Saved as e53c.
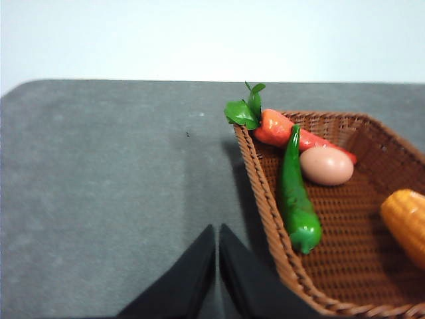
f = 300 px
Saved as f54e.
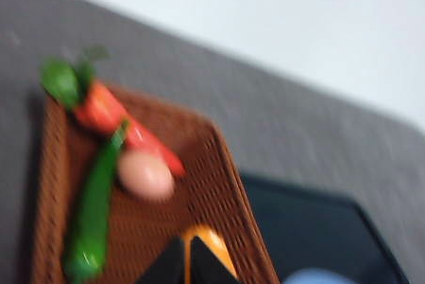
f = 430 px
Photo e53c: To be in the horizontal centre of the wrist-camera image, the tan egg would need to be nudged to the left.
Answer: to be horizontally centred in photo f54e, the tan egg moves right.
